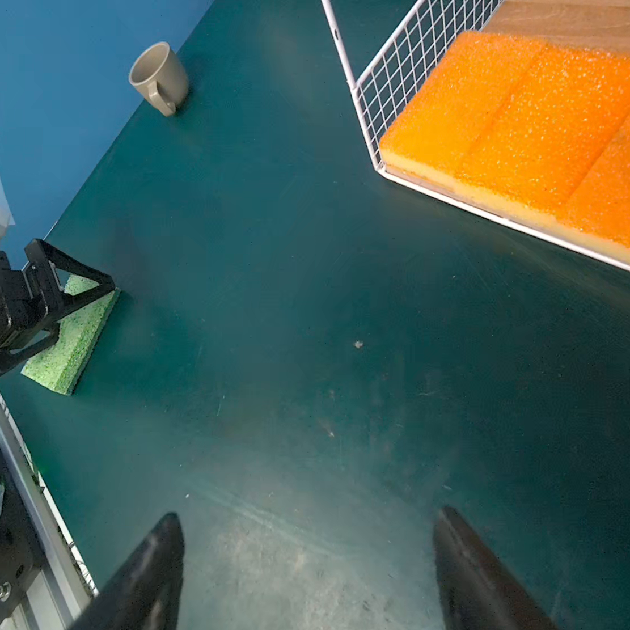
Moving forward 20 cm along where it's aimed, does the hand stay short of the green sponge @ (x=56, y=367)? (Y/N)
Y.
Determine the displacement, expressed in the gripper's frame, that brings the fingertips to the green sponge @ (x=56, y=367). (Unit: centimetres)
24.3 to the left, 13.5 down, 26.3 forward
